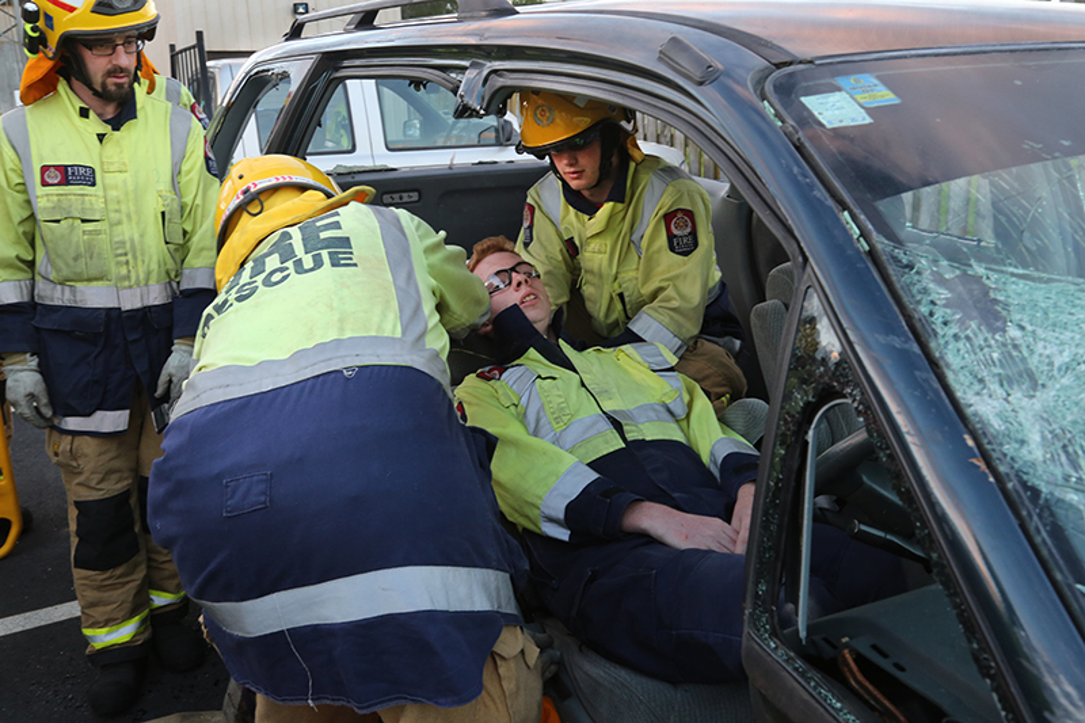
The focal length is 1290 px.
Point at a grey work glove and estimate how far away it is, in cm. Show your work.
Location: (175, 369)
Edge pixels: (170, 403), (187, 337)
Apparent size = √((187 - 170)² + (403 - 337)²) = 68 px
Actual size ≈ 17.4 cm
Depth = focal length × actual size / apparent size = 1290 × 17.4 / 68 = 330.1 cm
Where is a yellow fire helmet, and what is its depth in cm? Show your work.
Location: (270, 205)
Edge pixels: (219, 233), (368, 186)
Apparent size = √((368 - 219)² + (233 - 186)²) = 156 px
Actual size ≈ 32.9 cm
Depth = focal length × actual size / apparent size = 1290 × 32.9 / 156 = 272.1 cm
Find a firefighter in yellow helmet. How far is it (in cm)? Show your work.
Location: (339, 465)
Edge pixels: (278, 156), (388, 718)
Apparent size = √((388 - 278)² + (718 - 156)²) = 573 px
Actual size ≈ 101.5 cm
Depth = focal length × actual size / apparent size = 1290 × 101.5 / 573 = 228.5 cm
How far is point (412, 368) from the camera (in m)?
2.343
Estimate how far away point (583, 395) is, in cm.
309.2
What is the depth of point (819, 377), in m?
1.929
